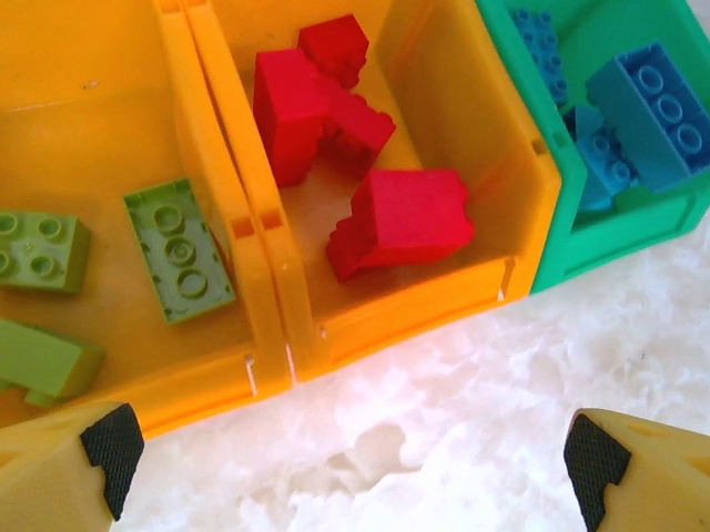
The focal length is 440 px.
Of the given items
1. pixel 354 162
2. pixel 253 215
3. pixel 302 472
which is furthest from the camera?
pixel 354 162

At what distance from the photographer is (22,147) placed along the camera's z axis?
0.205 metres

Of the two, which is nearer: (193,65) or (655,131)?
(193,65)

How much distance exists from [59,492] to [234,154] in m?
0.108

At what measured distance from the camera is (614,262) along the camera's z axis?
26.8 cm

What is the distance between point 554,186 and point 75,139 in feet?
0.726

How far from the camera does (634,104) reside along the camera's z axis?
0.192 metres

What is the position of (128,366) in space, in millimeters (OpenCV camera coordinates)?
(-97, 43, 192)

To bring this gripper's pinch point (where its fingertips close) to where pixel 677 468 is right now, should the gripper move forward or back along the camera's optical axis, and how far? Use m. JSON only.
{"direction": "back", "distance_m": 0.028}

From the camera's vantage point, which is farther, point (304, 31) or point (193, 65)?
point (304, 31)

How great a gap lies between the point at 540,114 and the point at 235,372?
160mm

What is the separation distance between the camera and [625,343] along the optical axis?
25.6cm

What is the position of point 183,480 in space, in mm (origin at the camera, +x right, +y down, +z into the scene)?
(-72, 92, 189)

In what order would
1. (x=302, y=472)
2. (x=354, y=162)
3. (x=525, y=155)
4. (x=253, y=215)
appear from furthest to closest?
(x=354, y=162) → (x=302, y=472) → (x=525, y=155) → (x=253, y=215)

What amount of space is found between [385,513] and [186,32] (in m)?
0.219

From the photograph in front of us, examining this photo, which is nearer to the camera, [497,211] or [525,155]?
[525,155]

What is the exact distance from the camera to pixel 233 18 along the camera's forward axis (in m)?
0.198

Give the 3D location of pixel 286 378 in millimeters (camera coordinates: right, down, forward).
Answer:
(-24, 43, 172)

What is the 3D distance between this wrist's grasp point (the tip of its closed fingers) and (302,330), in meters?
0.069

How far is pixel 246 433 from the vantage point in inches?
7.85

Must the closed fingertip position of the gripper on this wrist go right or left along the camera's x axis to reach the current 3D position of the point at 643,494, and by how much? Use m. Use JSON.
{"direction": "right", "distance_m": 0.048}

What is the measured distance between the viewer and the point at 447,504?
0.211 meters

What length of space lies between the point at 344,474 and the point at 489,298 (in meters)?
0.107

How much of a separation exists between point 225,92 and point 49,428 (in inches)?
4.59

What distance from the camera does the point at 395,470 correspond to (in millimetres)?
210

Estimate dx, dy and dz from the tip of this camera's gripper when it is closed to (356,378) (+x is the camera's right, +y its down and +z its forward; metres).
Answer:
(0.004, 0.020, 0.123)

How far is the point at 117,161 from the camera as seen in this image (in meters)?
0.213
